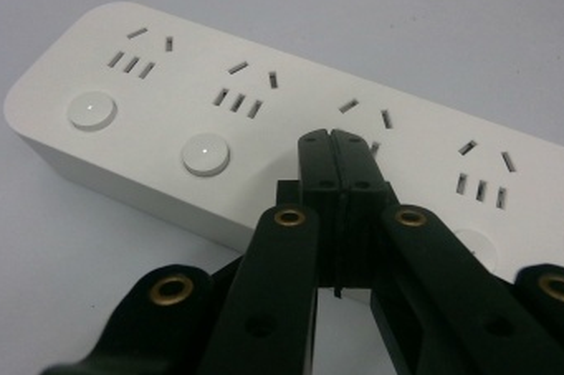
If this photo were flipped vertically, which side would the white power strip at (166, 109) be on, right or left?
left
If the goal is to get the white power strip at (166, 109) farther from the photo's vertical midline, should I tap its right or left side?
right
